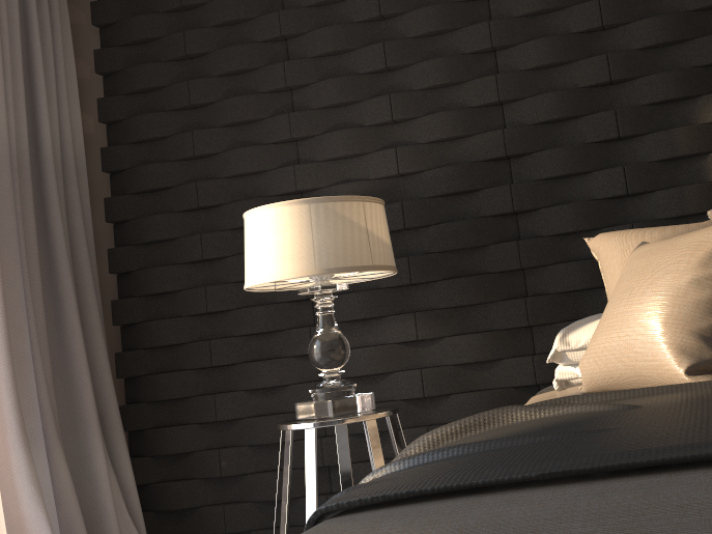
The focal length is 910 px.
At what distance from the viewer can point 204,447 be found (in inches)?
139

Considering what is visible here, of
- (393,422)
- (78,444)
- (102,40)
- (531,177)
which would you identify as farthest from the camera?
(102,40)

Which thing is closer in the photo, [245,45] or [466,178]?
[466,178]

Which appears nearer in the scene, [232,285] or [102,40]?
[232,285]

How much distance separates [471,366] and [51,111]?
6.08ft

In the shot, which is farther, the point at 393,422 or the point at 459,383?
the point at 459,383

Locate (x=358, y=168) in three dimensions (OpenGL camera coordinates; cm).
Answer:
(1, 36, -338)

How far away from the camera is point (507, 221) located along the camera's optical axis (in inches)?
125

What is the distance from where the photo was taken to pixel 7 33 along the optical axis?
11.1 feet

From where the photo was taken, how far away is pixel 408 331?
3.25 m

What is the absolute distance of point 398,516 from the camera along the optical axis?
1.20 metres

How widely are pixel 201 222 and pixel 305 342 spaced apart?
64 centimetres

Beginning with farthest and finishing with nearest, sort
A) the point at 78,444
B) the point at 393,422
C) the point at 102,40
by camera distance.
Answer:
the point at 102,40, the point at 78,444, the point at 393,422

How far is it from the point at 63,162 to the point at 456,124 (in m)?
1.53

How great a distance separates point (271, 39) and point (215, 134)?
0.42m

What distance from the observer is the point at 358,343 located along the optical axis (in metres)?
3.35

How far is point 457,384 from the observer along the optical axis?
10.5 feet

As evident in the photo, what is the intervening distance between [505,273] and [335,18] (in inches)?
46.0

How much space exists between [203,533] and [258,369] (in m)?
0.63

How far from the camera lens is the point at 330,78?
3.44 m

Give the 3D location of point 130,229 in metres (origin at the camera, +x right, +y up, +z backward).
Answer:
(-0.86, 0.15, -3.69)

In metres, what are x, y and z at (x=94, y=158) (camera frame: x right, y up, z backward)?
(-1.03, 0.44, -3.85)

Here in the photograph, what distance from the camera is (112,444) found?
3548 mm
